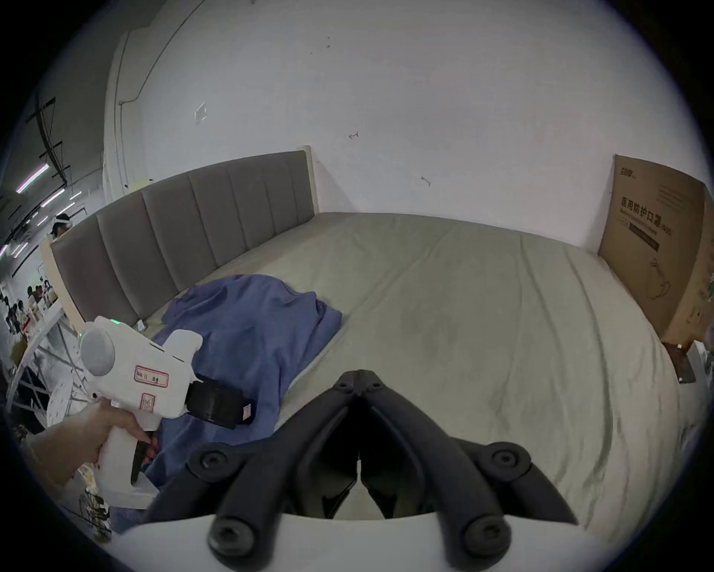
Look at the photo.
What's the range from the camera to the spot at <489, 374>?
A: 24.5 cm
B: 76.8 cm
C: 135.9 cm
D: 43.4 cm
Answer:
A
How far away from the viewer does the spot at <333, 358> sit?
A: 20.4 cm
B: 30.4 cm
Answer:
B
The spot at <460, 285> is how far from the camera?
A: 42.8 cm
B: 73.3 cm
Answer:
A
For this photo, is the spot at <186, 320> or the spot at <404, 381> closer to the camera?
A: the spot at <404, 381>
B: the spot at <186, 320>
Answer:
A
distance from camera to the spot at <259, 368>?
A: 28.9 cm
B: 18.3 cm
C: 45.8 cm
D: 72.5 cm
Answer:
A
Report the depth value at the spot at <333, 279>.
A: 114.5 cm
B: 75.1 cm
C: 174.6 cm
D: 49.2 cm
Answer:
D
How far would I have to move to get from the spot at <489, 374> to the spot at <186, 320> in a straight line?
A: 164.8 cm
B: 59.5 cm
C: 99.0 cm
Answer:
B
